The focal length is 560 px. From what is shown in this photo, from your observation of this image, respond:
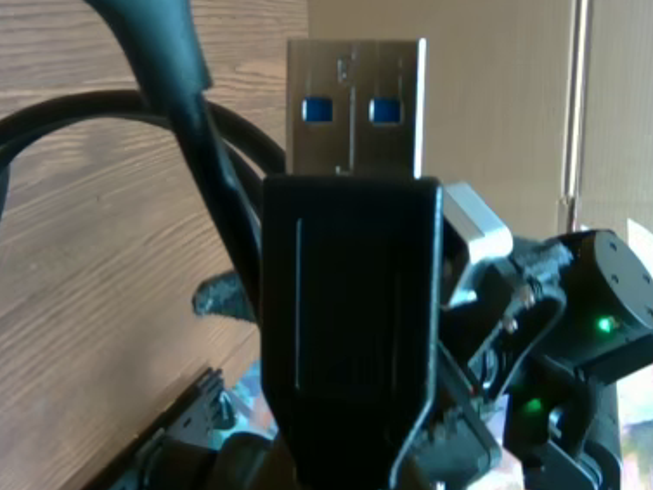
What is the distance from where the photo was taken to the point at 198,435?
0.680 meters

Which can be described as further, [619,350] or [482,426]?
[619,350]

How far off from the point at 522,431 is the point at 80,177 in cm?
41.8

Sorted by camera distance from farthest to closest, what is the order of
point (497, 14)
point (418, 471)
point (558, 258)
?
point (497, 14) > point (558, 258) > point (418, 471)

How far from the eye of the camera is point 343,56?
3.01 inches

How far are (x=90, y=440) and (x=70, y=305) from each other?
0.137m

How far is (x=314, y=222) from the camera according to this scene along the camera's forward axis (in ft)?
0.224

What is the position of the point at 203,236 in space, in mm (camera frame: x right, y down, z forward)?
(-150, -11, 700)

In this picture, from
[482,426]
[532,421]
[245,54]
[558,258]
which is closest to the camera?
[482,426]

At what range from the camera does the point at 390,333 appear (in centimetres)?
6.8

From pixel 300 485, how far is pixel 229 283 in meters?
0.205

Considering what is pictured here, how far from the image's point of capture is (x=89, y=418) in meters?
0.544

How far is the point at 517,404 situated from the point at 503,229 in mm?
142

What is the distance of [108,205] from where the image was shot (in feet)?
1.789

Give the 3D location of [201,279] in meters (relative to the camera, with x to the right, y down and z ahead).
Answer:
(-0.153, 0.042, 0.704)

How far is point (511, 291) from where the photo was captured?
0.239 meters

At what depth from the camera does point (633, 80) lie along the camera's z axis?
79.8 centimetres

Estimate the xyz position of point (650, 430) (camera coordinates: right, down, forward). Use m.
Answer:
(0.582, 0.333, 0.994)

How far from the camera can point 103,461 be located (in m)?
0.567

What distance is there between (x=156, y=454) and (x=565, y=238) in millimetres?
473

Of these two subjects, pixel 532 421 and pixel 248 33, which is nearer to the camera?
pixel 532 421

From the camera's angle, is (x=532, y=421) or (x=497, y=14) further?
(x=497, y=14)
